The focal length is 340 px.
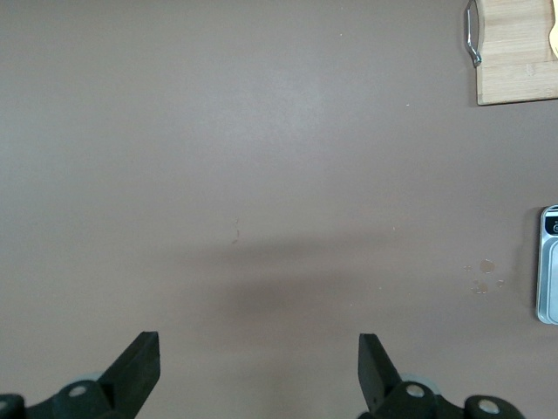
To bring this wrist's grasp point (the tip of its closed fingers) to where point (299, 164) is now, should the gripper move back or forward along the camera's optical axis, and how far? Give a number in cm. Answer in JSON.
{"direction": "forward", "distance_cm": 38.9}

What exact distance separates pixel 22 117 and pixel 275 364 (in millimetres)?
596

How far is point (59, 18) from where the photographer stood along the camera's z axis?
20.64 inches

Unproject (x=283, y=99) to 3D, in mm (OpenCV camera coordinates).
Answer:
(3, -181, 540)

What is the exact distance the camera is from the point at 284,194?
22.07 inches

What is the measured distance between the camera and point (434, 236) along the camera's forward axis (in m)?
0.568

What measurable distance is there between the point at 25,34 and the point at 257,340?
2.049ft

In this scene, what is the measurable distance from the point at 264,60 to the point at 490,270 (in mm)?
514

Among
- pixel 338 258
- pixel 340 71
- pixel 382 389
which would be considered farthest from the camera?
pixel 338 258

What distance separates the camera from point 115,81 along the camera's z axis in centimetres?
53.7

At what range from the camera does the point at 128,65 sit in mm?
534

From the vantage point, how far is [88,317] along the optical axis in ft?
1.945

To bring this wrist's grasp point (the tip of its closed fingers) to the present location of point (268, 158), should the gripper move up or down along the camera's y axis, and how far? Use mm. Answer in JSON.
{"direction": "up", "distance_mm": 152}

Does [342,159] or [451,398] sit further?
[451,398]

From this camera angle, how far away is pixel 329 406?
0.612m

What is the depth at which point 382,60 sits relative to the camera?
0.530 metres

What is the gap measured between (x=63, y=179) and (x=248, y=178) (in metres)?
0.311

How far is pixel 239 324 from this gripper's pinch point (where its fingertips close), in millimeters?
453

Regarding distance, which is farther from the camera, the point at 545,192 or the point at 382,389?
the point at 545,192

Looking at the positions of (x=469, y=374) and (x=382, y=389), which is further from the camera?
(x=469, y=374)

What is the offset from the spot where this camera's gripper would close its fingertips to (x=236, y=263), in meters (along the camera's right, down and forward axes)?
(-0.066, 0.023, 0.413)

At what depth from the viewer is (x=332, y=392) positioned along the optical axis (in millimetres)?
608

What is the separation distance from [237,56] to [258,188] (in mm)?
210

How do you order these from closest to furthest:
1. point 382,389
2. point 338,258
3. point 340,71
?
1. point 382,389
2. point 340,71
3. point 338,258

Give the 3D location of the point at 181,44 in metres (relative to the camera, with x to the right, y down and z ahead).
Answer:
(-0.157, -0.265, 0.529)

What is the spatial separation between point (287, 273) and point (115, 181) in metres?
0.327

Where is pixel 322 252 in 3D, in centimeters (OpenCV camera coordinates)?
(6.8, 6.7, 57.3)
